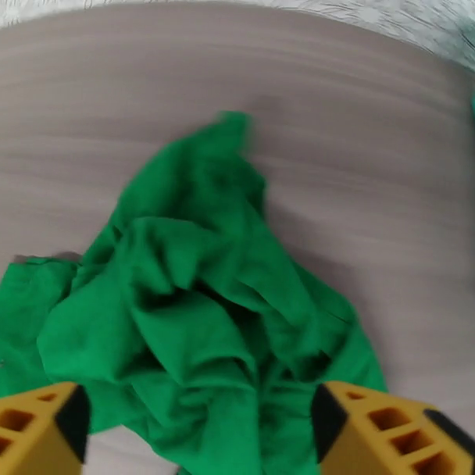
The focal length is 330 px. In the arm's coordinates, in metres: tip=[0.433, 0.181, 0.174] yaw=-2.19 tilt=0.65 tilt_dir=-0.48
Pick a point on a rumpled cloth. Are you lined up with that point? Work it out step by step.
Rumpled cloth: at (192, 312)
Spot straight below the gripper: (229, 347)
Error right in the picture: about -0.023 m
Error up in the picture: about 0.023 m
Picture right, in the arm's axes = (cos(yaw), sin(yaw)) = (cos(-2.19), sin(-2.19)) = (-0.580, -0.814)
Picture up, in the arm's axes = (-sin(yaw), cos(yaw)) = (0.814, -0.580)
Move = error right * picture right + error up * picture up = -0.023 * (-0.580, -0.814) + 0.023 * (0.814, -0.580) = (0.032, 0.005) m
Target = tip + move = (0.433, 0.181) + (0.032, 0.005) = (0.465, 0.186) m
Length of the move = sqrt(0.032^2 + 0.005^2) = 0.032 m
Lined up (within 0.02 m)? 0.032 >= 0.02, so no
